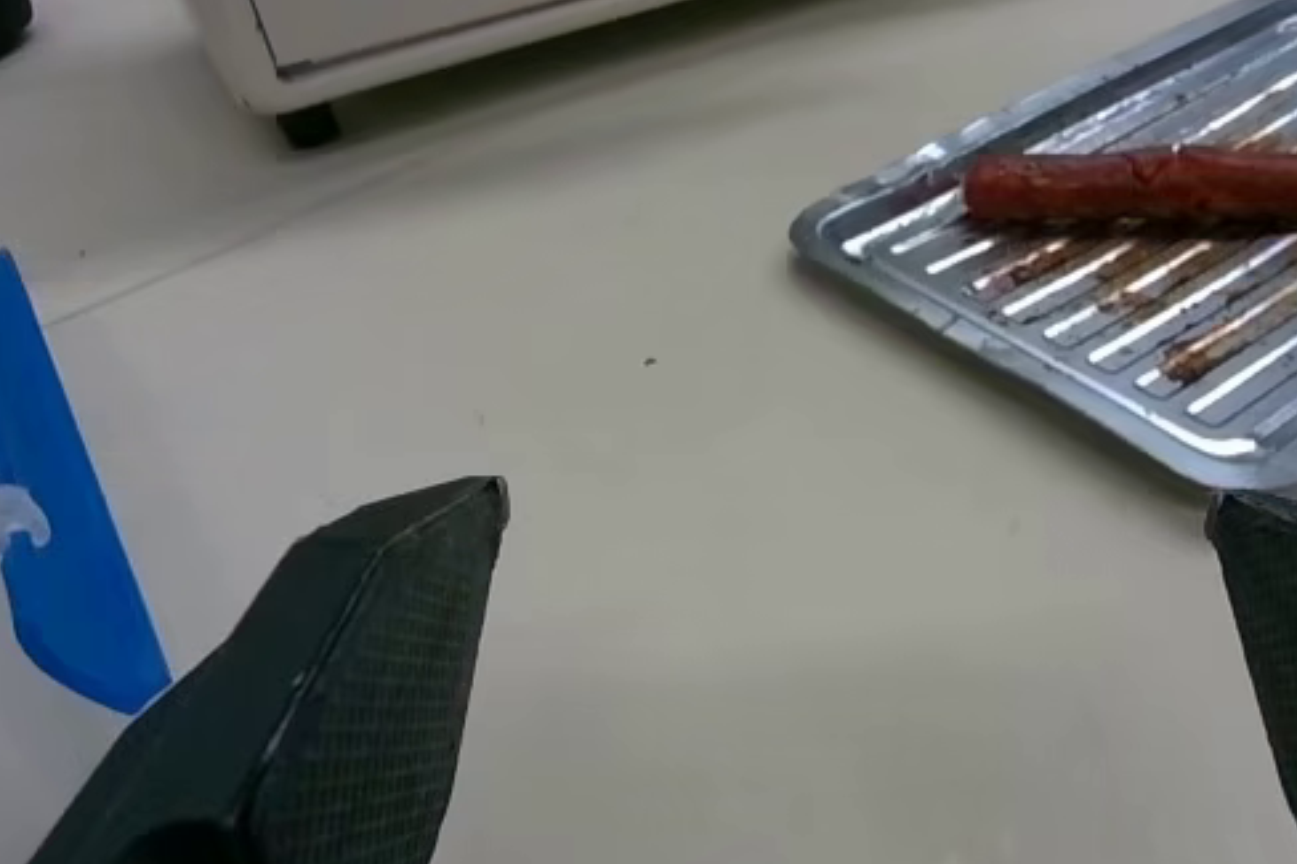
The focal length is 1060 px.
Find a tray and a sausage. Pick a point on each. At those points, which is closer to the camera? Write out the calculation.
Tray: at (1231, 357), depth ≈ 22.5 cm
Sausage: at (1197, 184), depth ≈ 25.7 cm
Comparison: 22.5 < 25.7
Closer to the camera: tray
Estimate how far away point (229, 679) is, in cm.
6.3
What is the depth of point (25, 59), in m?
0.462
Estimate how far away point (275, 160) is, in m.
0.353
